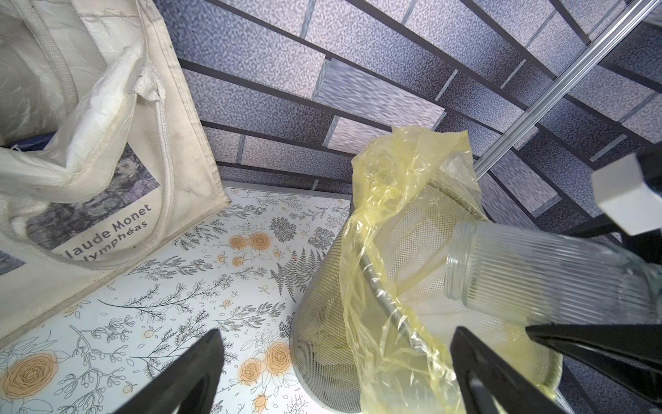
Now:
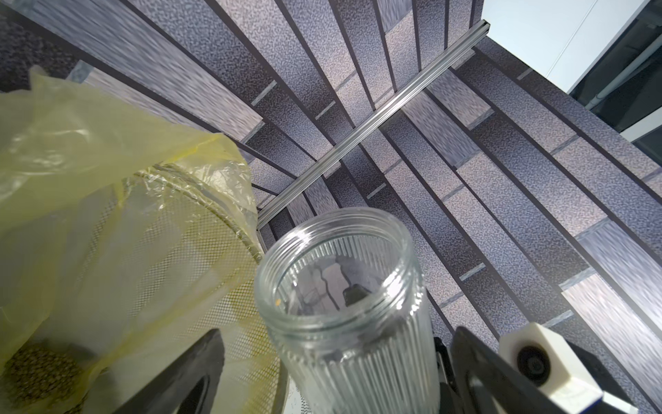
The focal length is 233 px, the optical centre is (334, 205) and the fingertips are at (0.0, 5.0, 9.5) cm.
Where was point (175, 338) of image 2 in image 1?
[415, 296]
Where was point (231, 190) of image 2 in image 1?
[460, 174]
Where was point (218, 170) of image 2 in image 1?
[452, 160]
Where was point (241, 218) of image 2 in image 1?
[469, 197]
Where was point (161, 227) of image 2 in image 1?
[413, 209]
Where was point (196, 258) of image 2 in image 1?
[435, 232]
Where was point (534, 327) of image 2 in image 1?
out of view
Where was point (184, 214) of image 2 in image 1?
[428, 198]
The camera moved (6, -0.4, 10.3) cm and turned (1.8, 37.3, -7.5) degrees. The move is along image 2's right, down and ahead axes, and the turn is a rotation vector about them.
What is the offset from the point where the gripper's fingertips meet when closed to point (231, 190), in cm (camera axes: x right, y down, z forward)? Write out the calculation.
In image 1: (460, 174)
Lens distortion: small
Corrected for the turn = (460, 174) rotated by (-1.8, -37.3, 7.5) degrees = (300, 190)
Shift in x = 300 − 231 = 69 px
Pixels from centre = 300 − 334 = -34 px
Depth = (focal length × move right − pixels from centre × move ahead) ÷ shift = (233 × 6 − (-34) × 10.3) ÷ 69 = (1398 − (-350.2)) ÷ 69 = 1748.2 ÷ 69 = 25.3 cm
Right of the camera = (x − centre x) × depth ÷ focal length = (231 − 334) × 25.3 ÷ 233 = -11.2 cm
Down from the camera = (y − centre y) × depth ÷ focal length = (190 − 205) × 25.3 ÷ 233 = -1.6 cm
Offset = (right, down, depth) − fingertips = (-11.2, -1.6, 25.3) − (0.0, 5.0, 9.5) = (-11.2, -6.6, 15.8) cm
Would the fingertips close on that exact spot? no
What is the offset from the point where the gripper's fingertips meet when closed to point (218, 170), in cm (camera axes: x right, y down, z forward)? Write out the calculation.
In image 1: (452, 160)
Lens distortion: small
Corrected for the turn = (452, 160) rotated by (-1.8, -37.3, 7.5) degrees = (295, 176)
Shift in x = 295 − 218 = 77 px
Pixels from centre = 295 − 334 = -39 px
Depth = (focal length × move right − pixels from centre × move ahead) ÷ shift = (233 × 6 − (-39) × 10.3) ÷ 77 = (1398 − (-401.7)) ÷ 77 = 1799.7 ÷ 77 = 23.4 cm
Right of the camera ≈ -11.7 cm
Down from the camera ≈ -3.3 cm
Offset = (right, down, depth) − fingertips = (-11.7, -3.3, 23.4) − (0.0, 5.0, 9.5) = (-11.7, -8.3, 13.9) cm
Would the fingertips close on that exact spot? no
